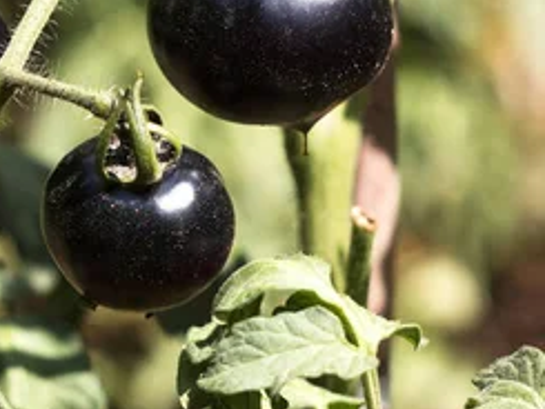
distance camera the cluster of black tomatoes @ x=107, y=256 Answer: Approx. 50.8 cm
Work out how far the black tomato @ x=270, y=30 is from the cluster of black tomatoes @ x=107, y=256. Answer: Approx. 5.5 cm
